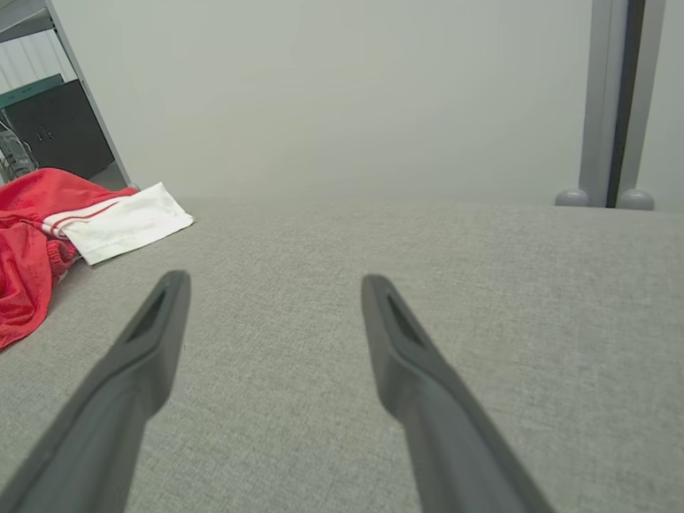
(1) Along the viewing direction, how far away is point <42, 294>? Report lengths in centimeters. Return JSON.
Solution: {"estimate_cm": 34.1}
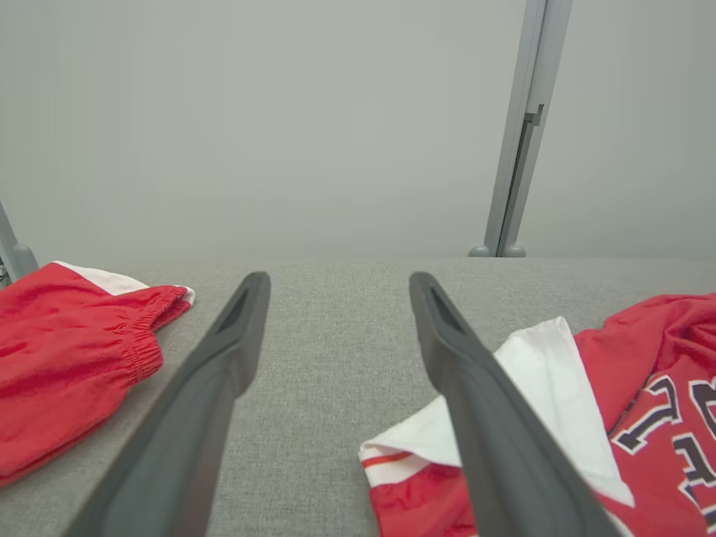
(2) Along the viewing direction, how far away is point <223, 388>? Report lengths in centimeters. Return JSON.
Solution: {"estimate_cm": 7.2}
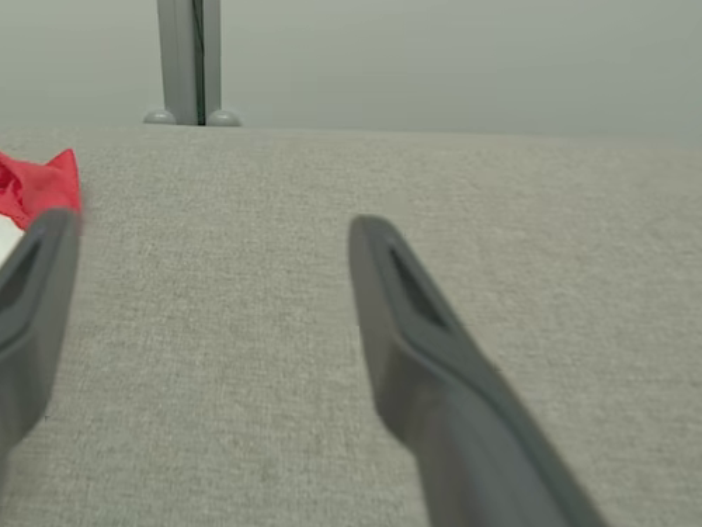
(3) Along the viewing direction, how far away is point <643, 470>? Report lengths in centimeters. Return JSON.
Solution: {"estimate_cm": 24.3}
